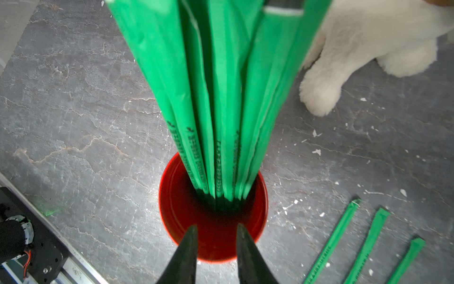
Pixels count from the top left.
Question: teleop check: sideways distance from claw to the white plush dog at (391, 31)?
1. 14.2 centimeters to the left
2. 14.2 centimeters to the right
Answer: 2

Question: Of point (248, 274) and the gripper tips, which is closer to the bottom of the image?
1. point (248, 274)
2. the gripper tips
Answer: 1

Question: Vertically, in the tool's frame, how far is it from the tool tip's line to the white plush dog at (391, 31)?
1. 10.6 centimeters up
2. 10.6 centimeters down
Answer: 1

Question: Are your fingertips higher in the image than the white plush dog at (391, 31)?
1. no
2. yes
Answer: 1

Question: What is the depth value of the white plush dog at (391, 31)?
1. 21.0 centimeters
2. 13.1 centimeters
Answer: 2

